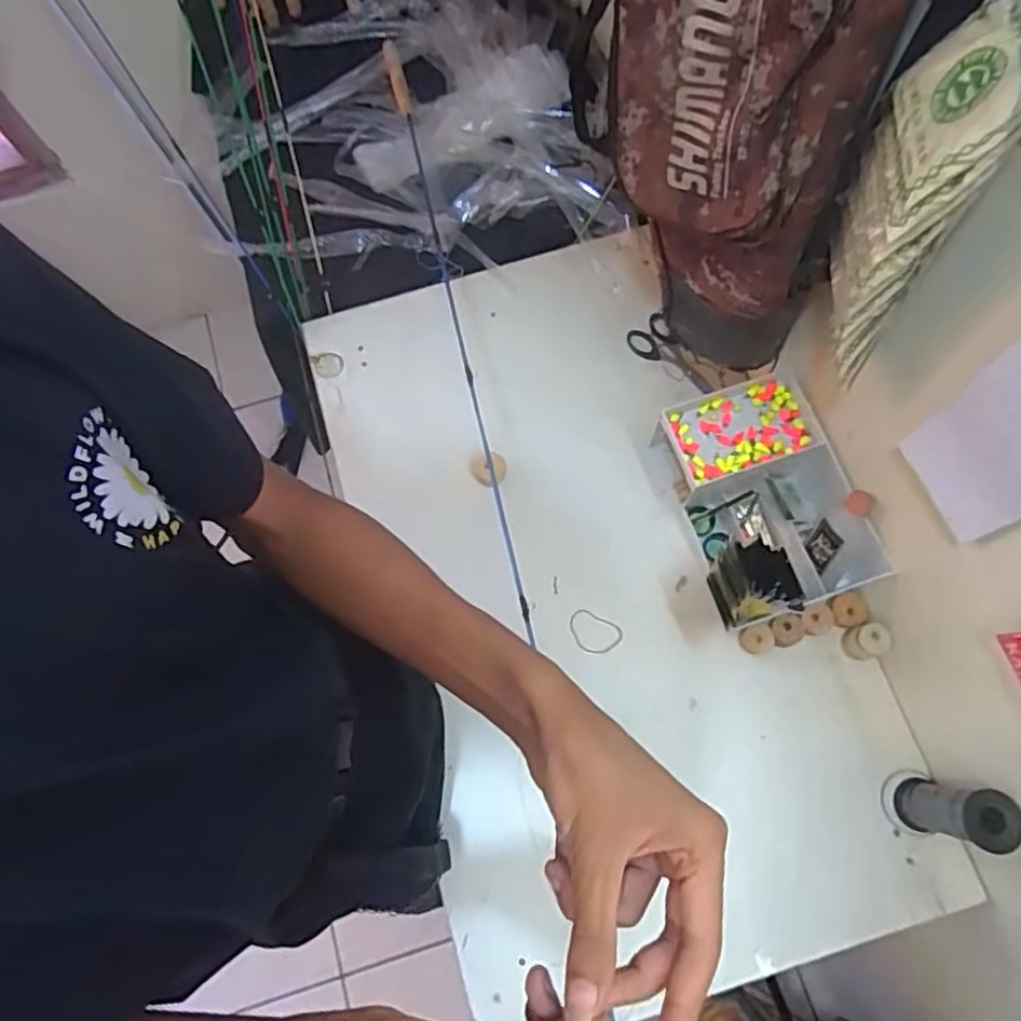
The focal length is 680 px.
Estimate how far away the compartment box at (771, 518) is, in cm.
71.2
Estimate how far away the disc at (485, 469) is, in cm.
77.9
